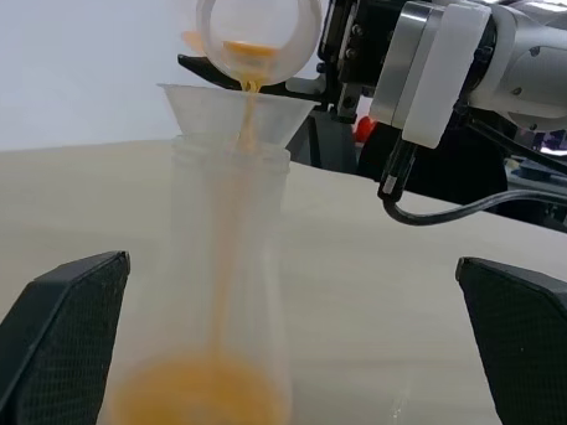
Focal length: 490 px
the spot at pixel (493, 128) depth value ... 284 millimetres
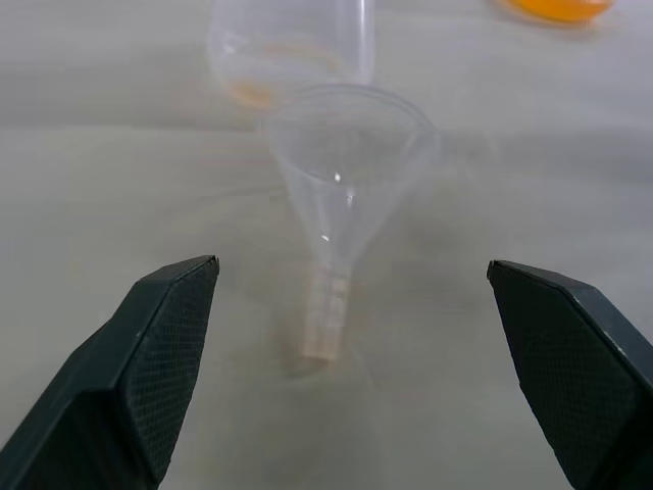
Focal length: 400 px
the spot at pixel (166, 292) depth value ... 72 millimetres
